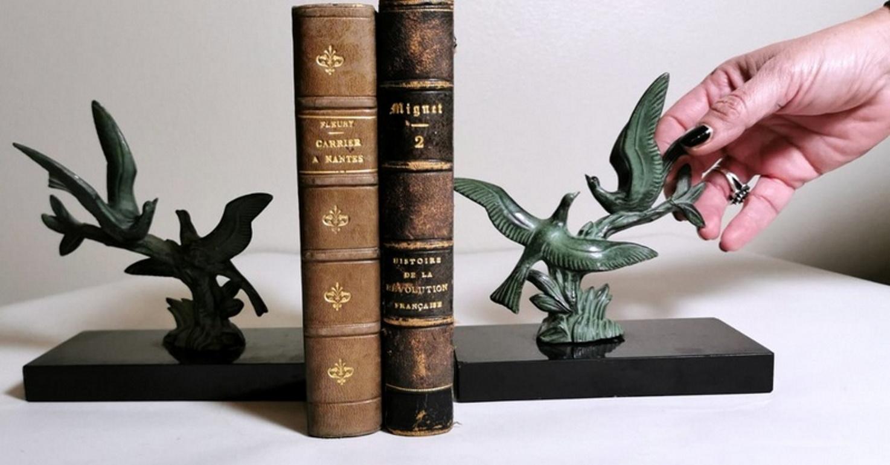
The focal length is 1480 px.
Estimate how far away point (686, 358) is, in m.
0.66
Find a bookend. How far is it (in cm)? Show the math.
Position in the image: (608, 363)
Endpoints: (456, 366), (771, 358)
Span in pixels = √((771 − 456)² + (366 − 358)²) = 315 px
Actual span ≈ 14.2 cm
Distance = focal length × actual span ÷ span in pixels = 1480 × 14.2 ÷ 315 = 66.7 cm
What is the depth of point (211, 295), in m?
0.69
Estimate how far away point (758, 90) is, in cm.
70.8
